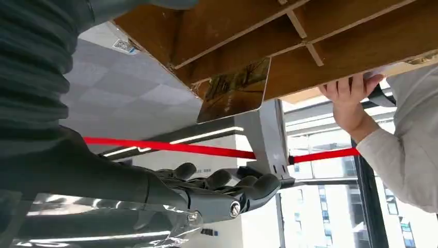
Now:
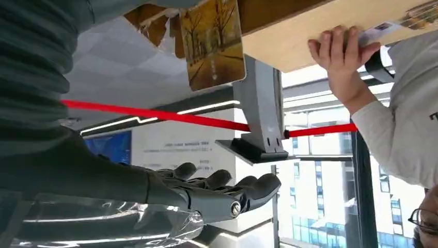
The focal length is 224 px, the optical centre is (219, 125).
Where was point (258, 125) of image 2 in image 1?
[263, 153]
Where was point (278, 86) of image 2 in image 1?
[280, 112]
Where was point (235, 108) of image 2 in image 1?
[236, 134]
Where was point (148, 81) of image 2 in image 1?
[149, 110]
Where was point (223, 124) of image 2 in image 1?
[226, 152]
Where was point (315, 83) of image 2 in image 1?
[314, 107]
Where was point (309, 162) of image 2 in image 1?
[312, 186]
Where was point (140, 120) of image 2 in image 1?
[141, 149]
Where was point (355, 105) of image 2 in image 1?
[360, 134]
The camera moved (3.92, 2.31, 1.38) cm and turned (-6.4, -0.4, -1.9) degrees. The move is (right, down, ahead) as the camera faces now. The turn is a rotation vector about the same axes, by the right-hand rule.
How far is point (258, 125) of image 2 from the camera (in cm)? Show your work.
Same point in image 1: (263, 153)
Lens distortion: small
Without the rotation = (263, 153) rotated by (6.4, 0.4, 1.9) degrees = (264, 129)
Disparity in x = 264 − 258 = 6 px, too small to triangulate
Depth by eye ≈ 128.0 cm
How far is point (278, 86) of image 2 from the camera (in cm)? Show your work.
Same point in image 1: (280, 112)
Lens distortion: small
Without the rotation = (280, 112) rotated by (6.4, 0.4, 1.9) degrees = (283, 89)
Disparity in x = 283 − 278 = 5 px, too small to triangulate
Depth by eye ≈ 163.2 cm
